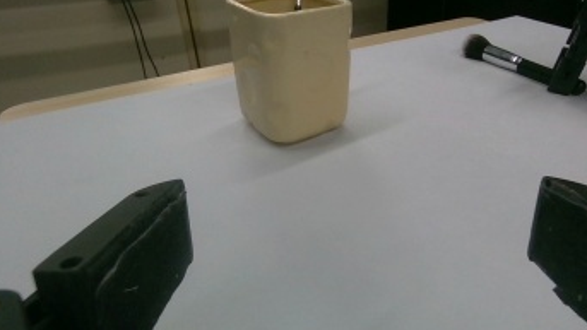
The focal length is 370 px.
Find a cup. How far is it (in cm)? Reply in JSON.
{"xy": [291, 67], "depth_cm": 27.4}
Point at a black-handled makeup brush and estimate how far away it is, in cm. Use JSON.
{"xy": [510, 58], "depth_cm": 45.3}
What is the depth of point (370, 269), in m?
0.21
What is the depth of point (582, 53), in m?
0.37
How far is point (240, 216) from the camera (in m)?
0.25
